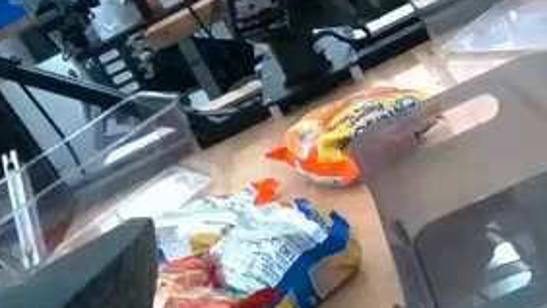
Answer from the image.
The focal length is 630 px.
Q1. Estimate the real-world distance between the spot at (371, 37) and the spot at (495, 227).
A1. 42.8 cm

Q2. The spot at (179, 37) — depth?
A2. 220.9 cm

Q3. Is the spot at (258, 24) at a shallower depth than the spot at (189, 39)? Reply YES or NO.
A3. YES

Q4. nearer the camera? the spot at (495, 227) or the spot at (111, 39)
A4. the spot at (495, 227)

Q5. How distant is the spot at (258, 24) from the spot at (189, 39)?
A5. 172.9 cm

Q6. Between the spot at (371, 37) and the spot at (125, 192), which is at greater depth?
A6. the spot at (371, 37)

